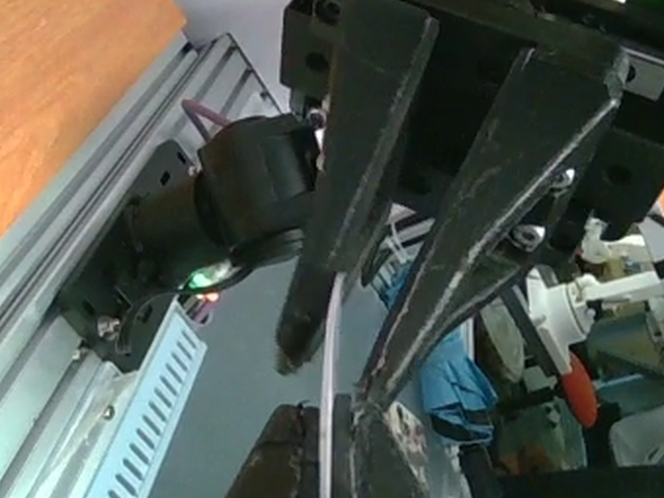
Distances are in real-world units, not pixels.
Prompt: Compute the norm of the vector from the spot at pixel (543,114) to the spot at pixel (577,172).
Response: 20 mm

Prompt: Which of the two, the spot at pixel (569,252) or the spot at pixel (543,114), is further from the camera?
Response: the spot at pixel (569,252)

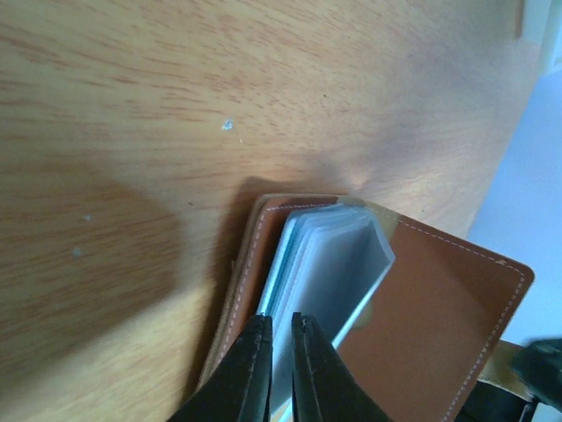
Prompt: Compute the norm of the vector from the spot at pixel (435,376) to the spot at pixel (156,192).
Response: 148 mm

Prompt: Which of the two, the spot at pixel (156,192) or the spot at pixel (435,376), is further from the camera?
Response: the spot at pixel (435,376)

